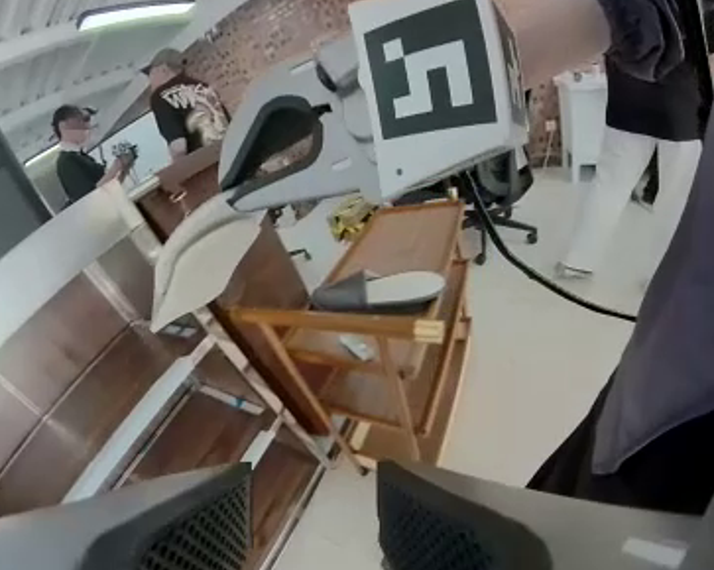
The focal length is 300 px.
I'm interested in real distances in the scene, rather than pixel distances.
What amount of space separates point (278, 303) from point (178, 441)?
500 millimetres

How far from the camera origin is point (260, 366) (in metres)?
0.59

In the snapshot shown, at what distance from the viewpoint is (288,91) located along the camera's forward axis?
16.0cm

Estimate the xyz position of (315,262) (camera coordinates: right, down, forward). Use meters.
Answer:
(-0.319, -0.181, 2.311)

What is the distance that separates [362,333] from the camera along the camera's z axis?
39.3cm

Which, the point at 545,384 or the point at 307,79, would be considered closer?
the point at 307,79

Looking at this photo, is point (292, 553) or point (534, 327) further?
point (534, 327)

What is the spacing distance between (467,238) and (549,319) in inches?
32.03

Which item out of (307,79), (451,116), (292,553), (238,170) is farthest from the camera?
(292,553)

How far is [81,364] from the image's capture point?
0.55 metres

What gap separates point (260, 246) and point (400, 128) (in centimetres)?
55.5

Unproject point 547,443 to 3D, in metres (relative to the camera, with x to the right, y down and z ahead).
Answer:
(0.665, 0.512, 0.849)

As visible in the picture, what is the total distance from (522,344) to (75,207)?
4.735 feet

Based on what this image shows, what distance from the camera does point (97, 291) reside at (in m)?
0.60

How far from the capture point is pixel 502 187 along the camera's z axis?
4.555ft

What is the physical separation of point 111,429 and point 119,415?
0.03 m

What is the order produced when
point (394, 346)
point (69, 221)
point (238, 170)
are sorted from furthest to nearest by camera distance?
point (394, 346), point (69, 221), point (238, 170)

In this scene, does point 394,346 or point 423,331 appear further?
point 394,346

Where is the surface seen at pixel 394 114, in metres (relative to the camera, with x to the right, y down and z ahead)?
(0.016, -0.071, 0.118)

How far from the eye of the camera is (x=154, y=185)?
1.274 ft

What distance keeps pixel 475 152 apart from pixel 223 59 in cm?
420.4

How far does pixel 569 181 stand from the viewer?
88.25 inches

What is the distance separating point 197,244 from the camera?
215mm
